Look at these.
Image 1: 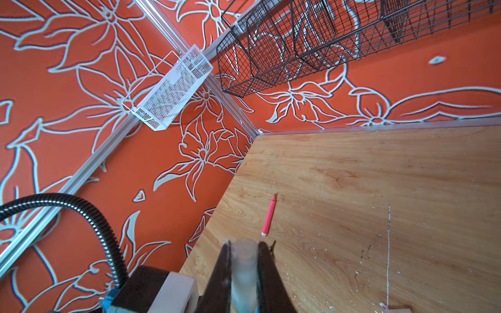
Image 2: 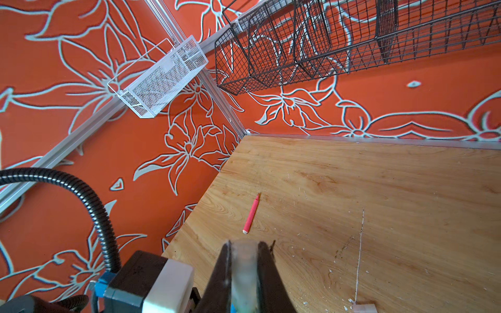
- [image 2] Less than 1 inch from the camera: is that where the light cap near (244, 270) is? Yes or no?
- No.
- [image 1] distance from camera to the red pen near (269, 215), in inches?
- I'd estimate 20.5 inches.
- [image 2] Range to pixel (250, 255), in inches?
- It's 3.3 inches away.
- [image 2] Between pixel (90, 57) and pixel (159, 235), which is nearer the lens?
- Pixel (90, 57) sits closer.
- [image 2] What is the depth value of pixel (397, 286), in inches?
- It's roughly 11.5 inches from the lens.
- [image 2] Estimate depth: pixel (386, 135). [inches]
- It's roughly 18.9 inches from the lens.
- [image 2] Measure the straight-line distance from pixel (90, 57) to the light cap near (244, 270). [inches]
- 26.5 inches or so.
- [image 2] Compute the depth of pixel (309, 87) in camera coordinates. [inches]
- 20.2 inches, roughly.
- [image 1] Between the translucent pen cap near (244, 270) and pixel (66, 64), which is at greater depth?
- Pixel (66, 64) is more distant.
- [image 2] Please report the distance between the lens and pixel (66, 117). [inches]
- Looks like 18.6 inches.
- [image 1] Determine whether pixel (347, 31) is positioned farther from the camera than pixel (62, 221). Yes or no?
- No.
